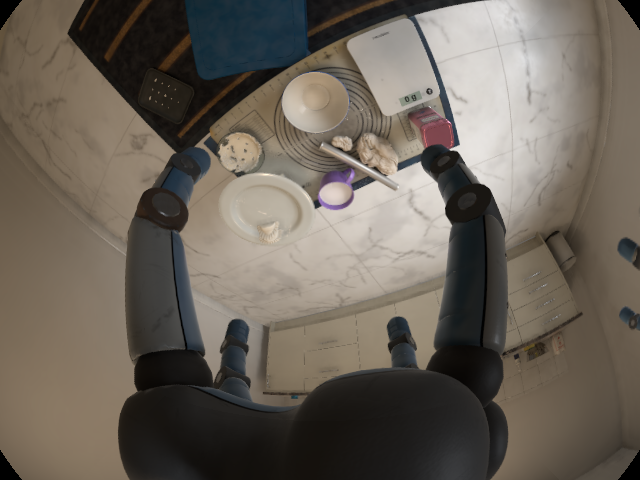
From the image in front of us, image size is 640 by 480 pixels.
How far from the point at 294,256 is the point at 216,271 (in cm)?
73.0

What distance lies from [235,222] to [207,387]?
69.5 cm

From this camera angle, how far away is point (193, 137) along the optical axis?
0.933m

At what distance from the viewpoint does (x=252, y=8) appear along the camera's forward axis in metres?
0.366

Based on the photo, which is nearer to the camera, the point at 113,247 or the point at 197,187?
the point at 197,187

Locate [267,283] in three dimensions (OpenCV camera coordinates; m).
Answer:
(-0.460, 0.381, 1.961)

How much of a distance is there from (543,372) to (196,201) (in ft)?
10.600

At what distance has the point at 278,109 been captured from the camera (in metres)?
0.510

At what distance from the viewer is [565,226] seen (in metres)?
1.430

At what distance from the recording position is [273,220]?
708mm

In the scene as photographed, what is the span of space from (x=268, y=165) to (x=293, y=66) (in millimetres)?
293

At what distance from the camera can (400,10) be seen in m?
0.526

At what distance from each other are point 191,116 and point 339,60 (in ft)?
2.595

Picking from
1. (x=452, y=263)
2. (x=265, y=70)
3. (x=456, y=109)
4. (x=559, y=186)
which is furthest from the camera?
(x=559, y=186)

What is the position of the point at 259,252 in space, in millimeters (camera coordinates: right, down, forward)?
(-437, 90, 1627)

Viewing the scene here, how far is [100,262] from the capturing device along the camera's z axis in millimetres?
1265

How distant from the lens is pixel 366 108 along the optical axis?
0.510 meters

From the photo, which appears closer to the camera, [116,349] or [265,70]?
[265,70]

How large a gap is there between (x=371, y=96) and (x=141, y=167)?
128.9 centimetres

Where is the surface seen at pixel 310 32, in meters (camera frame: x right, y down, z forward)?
(-0.036, -0.783, 0.622)

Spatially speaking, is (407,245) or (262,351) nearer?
(407,245)

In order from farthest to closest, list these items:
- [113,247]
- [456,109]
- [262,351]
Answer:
[262,351]
[113,247]
[456,109]

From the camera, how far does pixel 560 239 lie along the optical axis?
1411 millimetres
